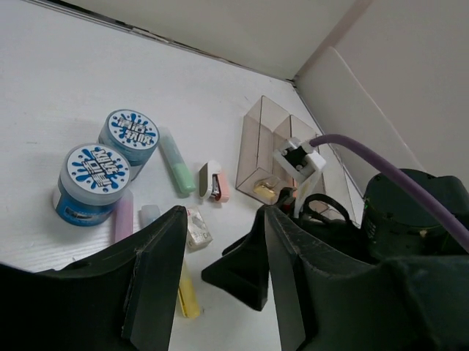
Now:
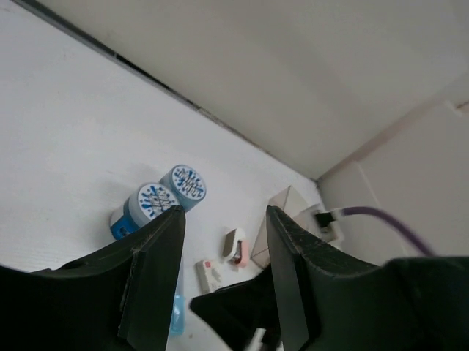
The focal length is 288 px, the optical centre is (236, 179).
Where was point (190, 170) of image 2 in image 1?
[133, 113]
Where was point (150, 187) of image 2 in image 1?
[82, 151]
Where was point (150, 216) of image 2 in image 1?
[92, 189]
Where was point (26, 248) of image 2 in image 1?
out of view
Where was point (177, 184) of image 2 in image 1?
[119, 136]
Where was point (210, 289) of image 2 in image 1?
[194, 240]
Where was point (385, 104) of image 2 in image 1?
out of view
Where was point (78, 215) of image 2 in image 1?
[8, 208]
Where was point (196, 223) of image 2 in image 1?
[162, 170]
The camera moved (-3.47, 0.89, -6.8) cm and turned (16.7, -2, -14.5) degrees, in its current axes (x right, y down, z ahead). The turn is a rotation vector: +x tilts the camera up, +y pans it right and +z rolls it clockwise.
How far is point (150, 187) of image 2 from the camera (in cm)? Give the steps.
Same point in image 1: (82, 151)
Lens distortion: small
Without the rotation = (82, 151) rotated by (-16.7, 2, 14.5) degrees = (96, 199)
Disparity in x = 96 - 150 = -54 px
Pixels from centre = 96 - 236 = -140 px
Depth = (focal length · move right - pixels from centre · move ahead) / disparity = (288 · (-3.47) - (-140) · (-6.8)) / (-54) = (-999.36 - 952) / (-54) = -1951.36 / (-54) = 36.1 cm
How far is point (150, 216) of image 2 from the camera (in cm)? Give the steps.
Same point in image 1: (92, 189)
Lens distortion: small
Without the rotation = (92, 189) rotated by (-16.7, 2, 14.5) degrees = (91, 238)
Disparity in x = 91 - 150 = -59 px
Pixels from centre = 91 - 236 = -145 px
Depth = (focal length · move right - pixels from centre · move ahead) / disparity = (288 · (-3.47) - (-145) · (-6.8)) / (-59) = (-999.36 - 986) / (-59) = -1985.36 / (-59) = 33.7 cm
